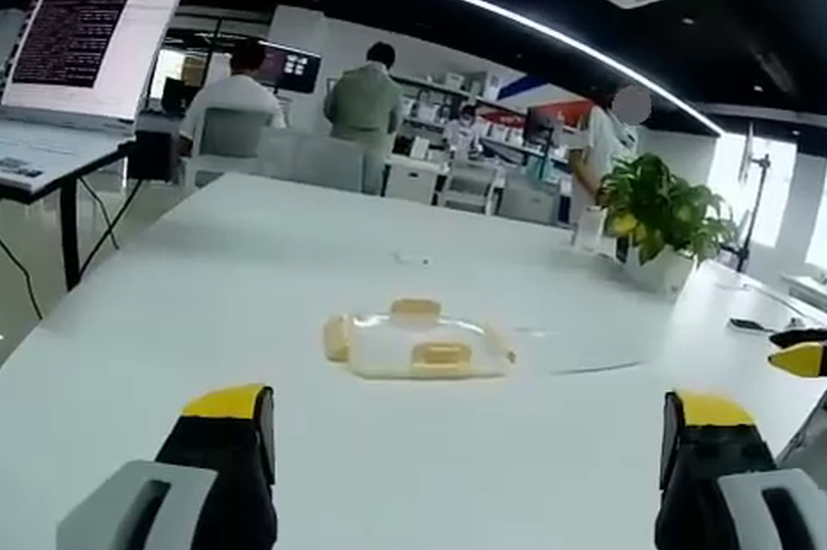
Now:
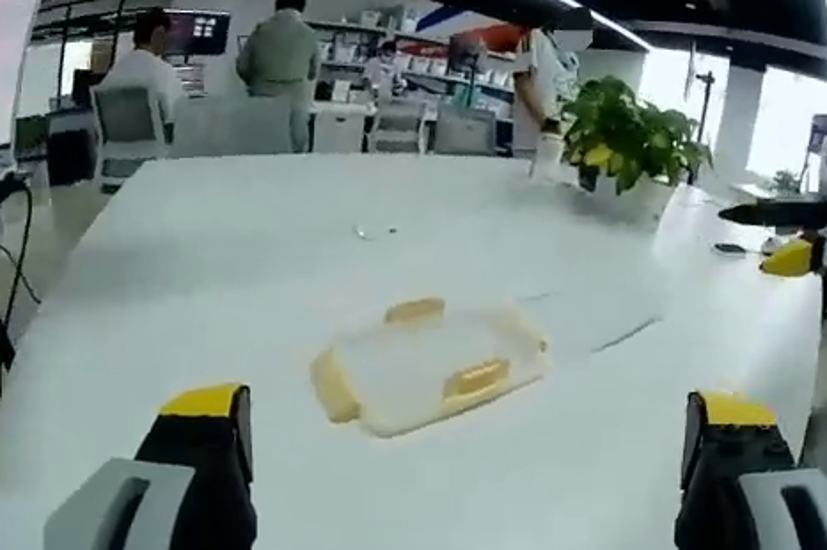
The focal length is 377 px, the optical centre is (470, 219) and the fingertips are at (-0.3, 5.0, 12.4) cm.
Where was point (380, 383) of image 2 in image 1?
[369, 343]
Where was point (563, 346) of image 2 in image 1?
[534, 365]
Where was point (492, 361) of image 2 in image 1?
[455, 344]
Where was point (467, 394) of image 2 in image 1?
[432, 365]
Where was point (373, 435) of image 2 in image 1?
[355, 375]
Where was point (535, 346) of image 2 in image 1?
[502, 352]
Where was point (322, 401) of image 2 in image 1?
[325, 347]
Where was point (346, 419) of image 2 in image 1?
[339, 360]
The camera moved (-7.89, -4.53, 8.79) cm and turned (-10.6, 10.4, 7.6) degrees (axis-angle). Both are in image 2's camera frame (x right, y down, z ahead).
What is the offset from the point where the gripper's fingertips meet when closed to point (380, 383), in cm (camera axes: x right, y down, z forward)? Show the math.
In image 1: (369, 343)
Lens distortion: significant, but it mostly cancels in the depth
With the camera's turn undone = (369, 343) rotated by (10.6, -10.4, -7.6) degrees = (311, 291)
Disparity in y = 291 − 383 = -92 px
Pixels from centre = 291 − 219 = 72 px
Depth = (focal length × move down − pixels from centre × move ahead) / disparity = (377 × (-4.53) − 72 × 8.79) / (-92) = (-1707.81 − 632.88) / (-92) = -2340.69 / (-92) = 25.4 cm
Right of the camera ≈ -6.7 cm
Down from the camera ≈ 12.1 cm
From the fingertips = (right, down, depth) − fingertips = (-6.7, 12.1, 25.4) − (-0.3, 5.0, 12.4) = (-6.4, 7.1, 13.0) cm
Between the fingers? no
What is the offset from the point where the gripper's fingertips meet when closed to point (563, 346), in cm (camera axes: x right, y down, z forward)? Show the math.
In image 1: (534, 365)
Lens distortion: small
With the camera's turn undone = (534, 365) rotated by (10.6, -10.4, -7.6) degrees = (477, 283)
Disparity in x = 477 − 563 = -86 px
Pixels from centre = 477 − 470 = 7 px
Depth = (focal length × move right − pixels from centre × move ahead) / disparity = (377 × (-7.89) − 7 × 8.79) / (-86) = (-2974.53 − 61.53) / (-86) = -3036.06 / (-86) = 35.3 cm
Right of the camera ≈ 9.2 cm
Down from the camera ≈ 12.6 cm
From the fingertips = (right, down, depth) − fingertips = (9.2, 12.6, 35.3) − (-0.3, 5.0, 12.4) = (9.5, 7.6, 22.9) cm
Between the fingers? no
